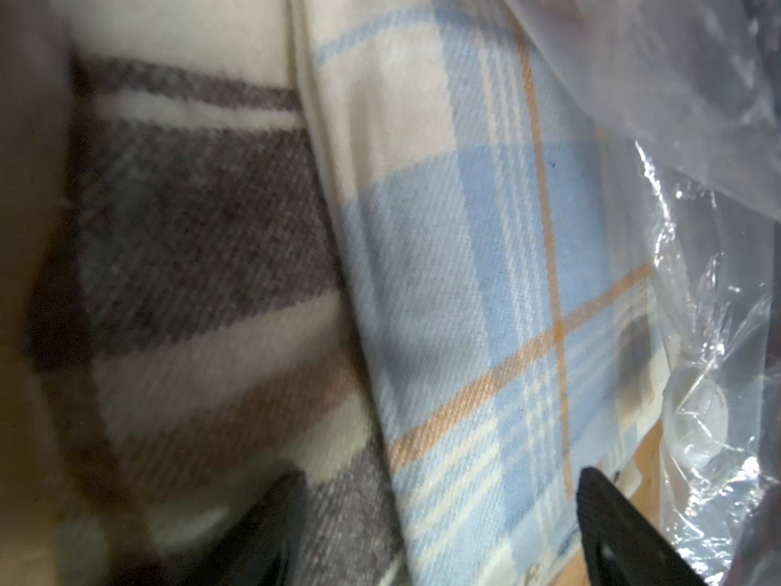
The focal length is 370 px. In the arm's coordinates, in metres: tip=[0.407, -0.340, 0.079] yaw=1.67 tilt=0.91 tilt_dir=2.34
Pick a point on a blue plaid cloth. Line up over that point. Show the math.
Blue plaid cloth: pixel (496, 269)
Spot straight below the gripper: (382, 457)
Offset right in the picture ≈ 0.036 m
Offset up in the picture ≈ 0.053 m
Picture right, in the arm's axes = (cos(yaw), sin(yaw)) = (cos(1.67), sin(1.67)) = (-0.099, 0.995)
Picture up, in the arm's axes = (-sin(yaw), cos(yaw)) = (-0.995, -0.099)
Move = offset right × picture right + offset up × picture up = 0.036 × (-0.099, 0.995) + 0.053 × (-0.995, -0.099) = (-0.056, 0.031) m
Target = tip + move = (0.407, -0.340) + (-0.056, 0.031) = (0.351, -0.309) m
Length of the move = √((-0.056)² + 0.031²) = 0.064 m
Lined up already (within 0.02 m)? 0.064 ≥ 0.02, so no
